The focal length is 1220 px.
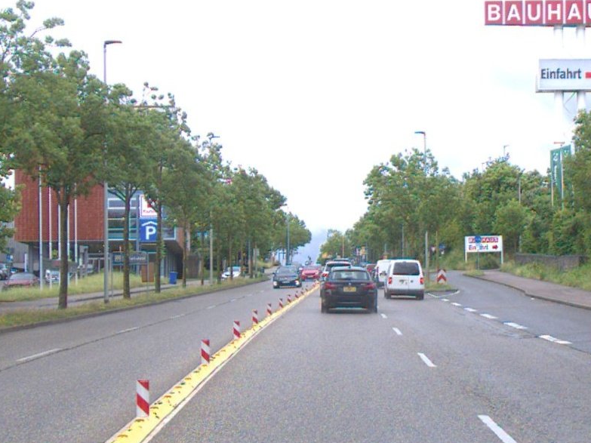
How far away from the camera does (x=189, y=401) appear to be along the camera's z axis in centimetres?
1346

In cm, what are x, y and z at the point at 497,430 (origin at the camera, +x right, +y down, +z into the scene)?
(190, 187, 1132)

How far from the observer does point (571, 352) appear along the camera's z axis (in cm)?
2253

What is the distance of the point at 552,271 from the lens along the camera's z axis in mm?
77997

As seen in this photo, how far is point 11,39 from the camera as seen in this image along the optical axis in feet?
107

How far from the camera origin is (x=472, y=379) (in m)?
16.8

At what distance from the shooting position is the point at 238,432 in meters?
11.2

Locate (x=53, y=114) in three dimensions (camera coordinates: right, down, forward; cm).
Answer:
(-663, -279, 3370)

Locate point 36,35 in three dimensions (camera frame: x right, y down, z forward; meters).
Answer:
(-7.24, -4.97, 34.52)

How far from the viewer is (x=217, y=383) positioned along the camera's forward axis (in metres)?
15.6

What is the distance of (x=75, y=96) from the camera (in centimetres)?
4019

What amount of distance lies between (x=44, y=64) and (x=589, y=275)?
3525 cm

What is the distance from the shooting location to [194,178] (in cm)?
6357

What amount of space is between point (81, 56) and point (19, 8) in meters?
7.75
